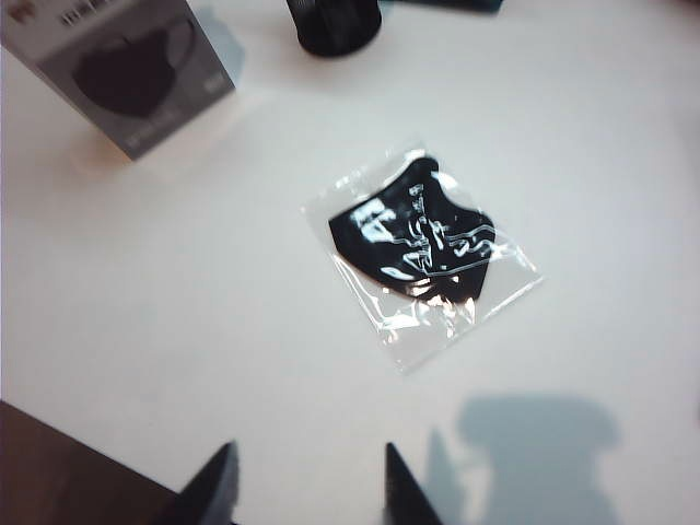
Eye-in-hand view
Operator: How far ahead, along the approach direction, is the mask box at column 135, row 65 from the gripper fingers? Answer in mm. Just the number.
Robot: 364
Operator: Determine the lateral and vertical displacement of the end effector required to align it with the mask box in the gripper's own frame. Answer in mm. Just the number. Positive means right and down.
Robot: [-178, -5]
